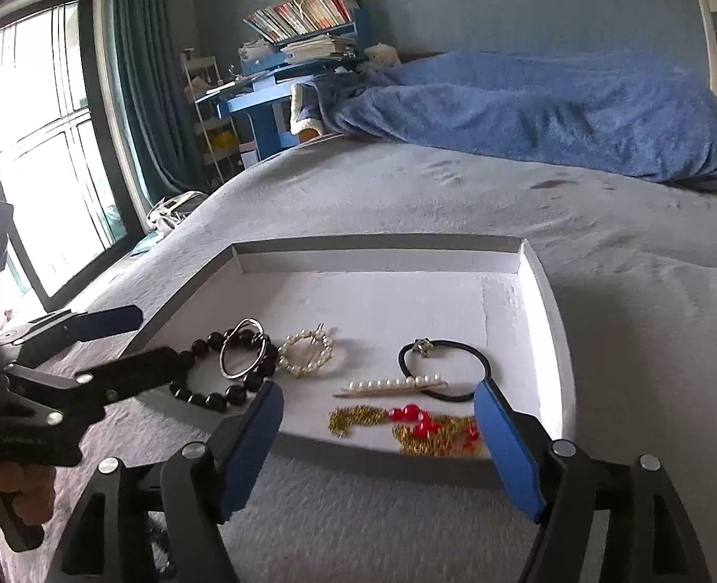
From where the camera is, is the spot at (258, 144) the more distant one compared to the spot at (397, 326)? Yes
From where the camera is, is the spot at (563, 233) the more distant one compared to the spot at (338, 79)? No
From where the camera is, is the spot at (632, 168) the more distant one compared to the spot at (446, 123)? No
How much is the distance from the spot at (563, 233) to the spot at (446, 123)? (Unit: centimeters) 60.2 centimeters
